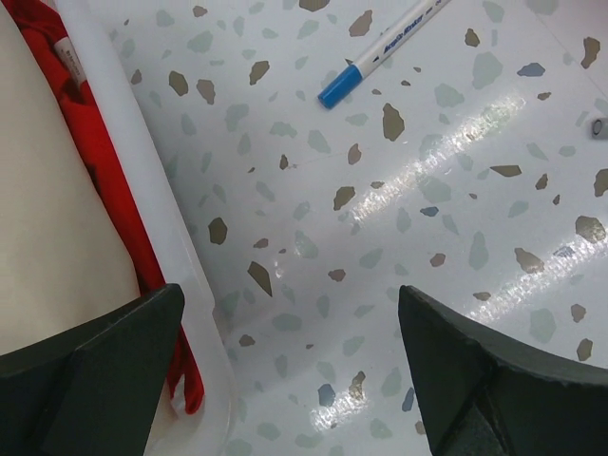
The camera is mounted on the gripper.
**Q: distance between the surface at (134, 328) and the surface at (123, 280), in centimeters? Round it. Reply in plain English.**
Roughly 7cm.

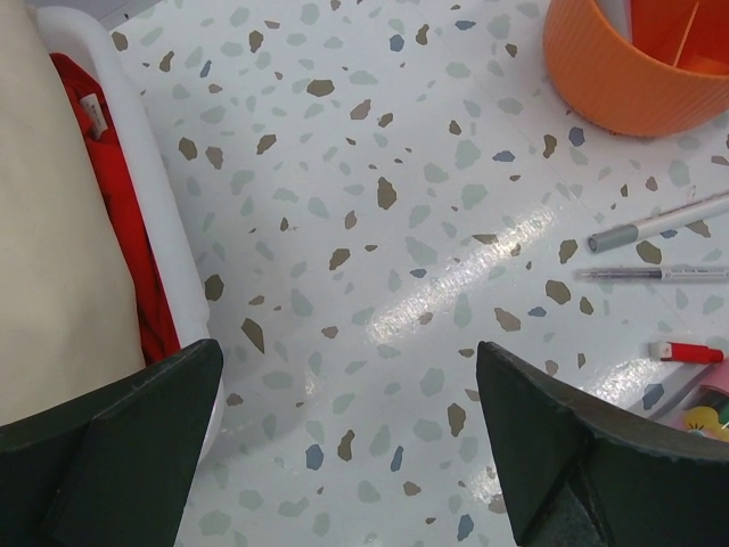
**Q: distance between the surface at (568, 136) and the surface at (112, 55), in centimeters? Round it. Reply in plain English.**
Roughly 30cm.

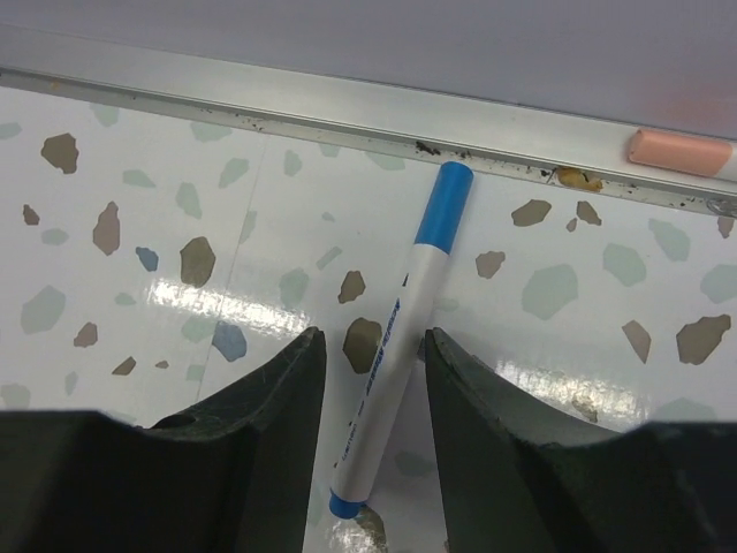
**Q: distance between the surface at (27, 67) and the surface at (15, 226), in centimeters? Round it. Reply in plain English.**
Roughly 7cm.

